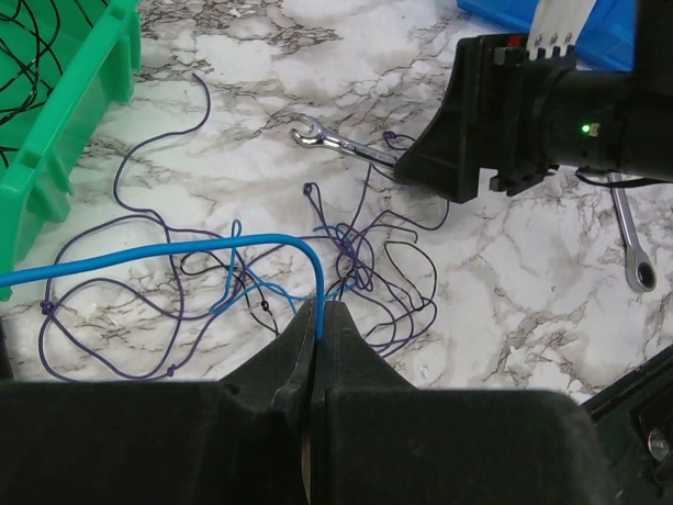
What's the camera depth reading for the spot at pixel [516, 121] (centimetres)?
The spot at pixel [516, 121] sits about 25.3 cm away.
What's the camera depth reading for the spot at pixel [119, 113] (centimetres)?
The spot at pixel [119, 113] sits about 28.3 cm away.
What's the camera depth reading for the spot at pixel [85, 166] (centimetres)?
The spot at pixel [85, 166] sits about 26.7 cm away.
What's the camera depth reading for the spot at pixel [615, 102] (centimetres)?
The spot at pixel [615, 102] sits about 22.3 cm away.
